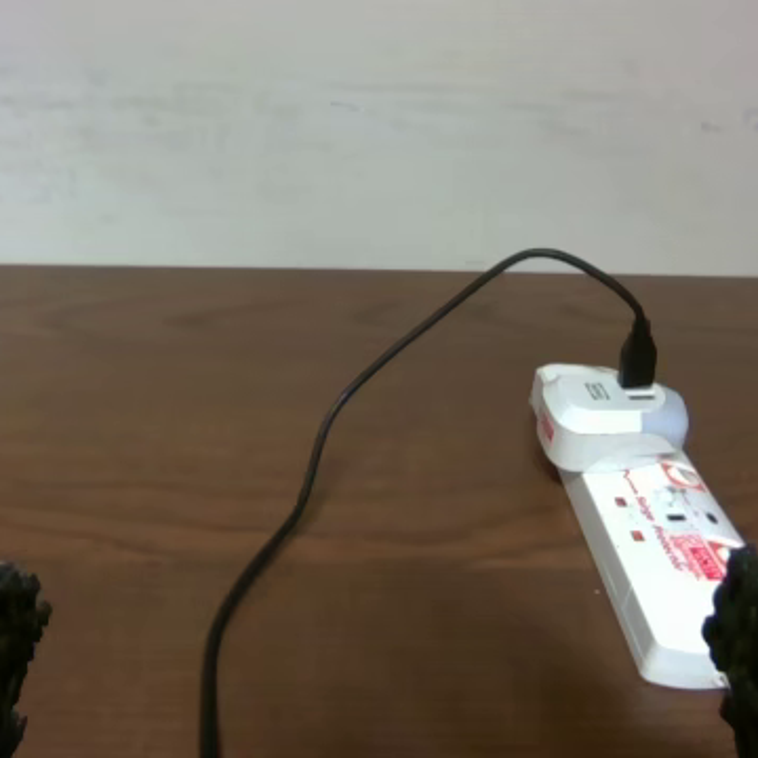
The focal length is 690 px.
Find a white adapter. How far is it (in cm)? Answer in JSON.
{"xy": [662, 535], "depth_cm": 29.1}
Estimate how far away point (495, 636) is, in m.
0.28
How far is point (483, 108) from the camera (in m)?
0.55
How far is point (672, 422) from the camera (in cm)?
32.8
